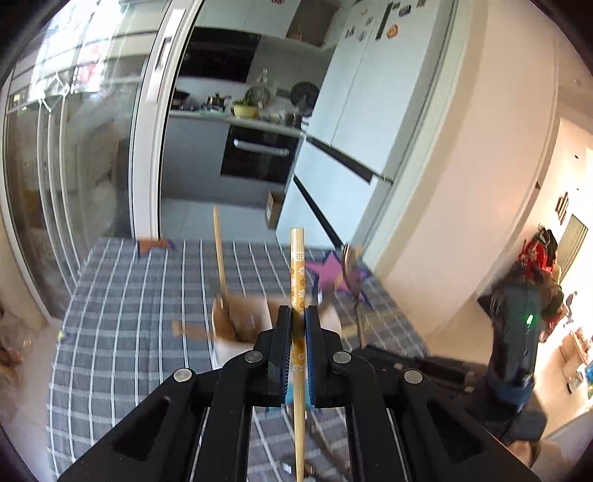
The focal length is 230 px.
How far apart are the surface at [482, 332] and the surface at [483, 289] in real space, point to point? Give it in inches. Tell me briefly.
=> Roughly 25.1 in in a straight line.
What is the distance between the surface at [446, 127] and the surface at [424, 317], measured point to point? Give it in inches. Tell me briefly.
=> My estimate is 35.0 in.
Depth-wise, the surface at [446, 127] or the surface at [259, 324]: which comes first? Tell me briefly.
=> The nearer one is the surface at [259, 324].
How do the surface at [161, 310] and the surface at [482, 332] compare, which is closer to the camera? Tell me briefly.
=> The surface at [161, 310] is nearer the lens.
More than 90 in between the camera and the surface at [424, 317]?
=> nope
Distance between the surface at [161, 310] and the surface at [313, 214] please
Give it in inches. Tell me briefly.
=> Somewhere around 34.2 in.
Which is the more faraway one, the surface at [313, 214] or the surface at [483, 289]? Tell me briefly.
=> The surface at [483, 289] is farther.
